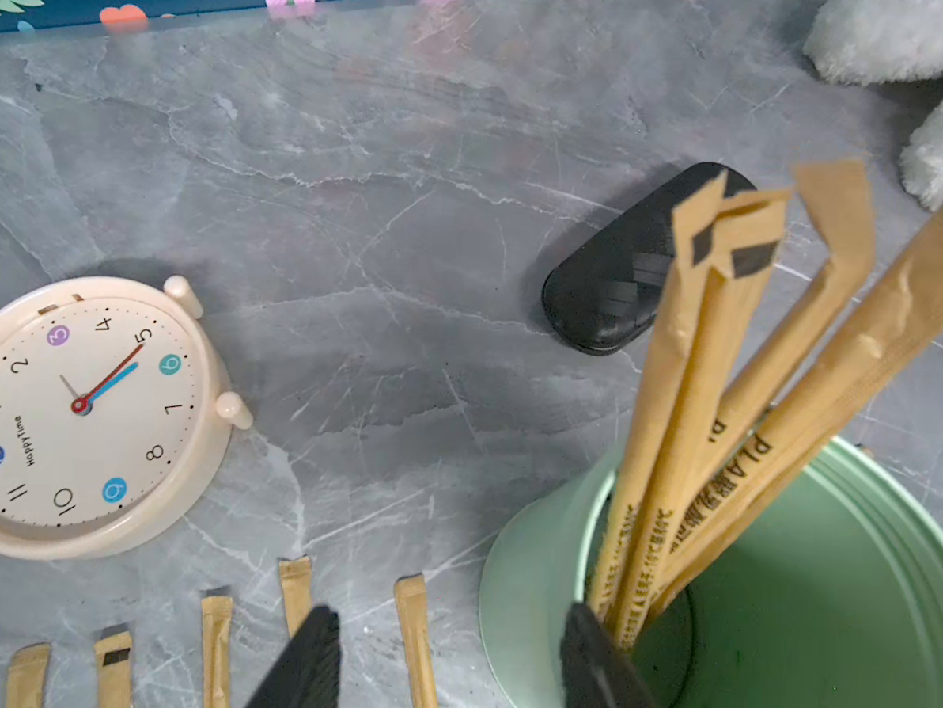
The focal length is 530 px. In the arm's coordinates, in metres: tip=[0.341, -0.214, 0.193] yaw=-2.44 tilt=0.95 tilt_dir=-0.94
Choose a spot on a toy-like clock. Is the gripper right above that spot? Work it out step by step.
Toy-like clock: pixel (77, 418)
Where the gripper would land: (424, 624)
Offset right in the picture ≈ -0.166 m
Offset up in the picture ≈ 0.081 m
Picture right, in the arm's axes = (cos(yaw), sin(yaw)) = (cos(-2.44), sin(-2.44)) = (-0.764, -0.645)
Picture up, in the arm's axes = (-sin(yaw), cos(yaw)) = (0.645, -0.764)
Move = offset right × picture right + offset up × picture up = -0.166 × (-0.764, -0.645) + 0.081 × (0.645, -0.764) = (0.179, 0.045) m
Goal = tip + move = (0.341, -0.214) + (0.179, 0.045) = (0.520, -0.169) m
Length of the move = √(0.179² + 0.045²) = 0.185 m
Lined up (within 0.02 m)? 0.185 ≥ 0.02, so no
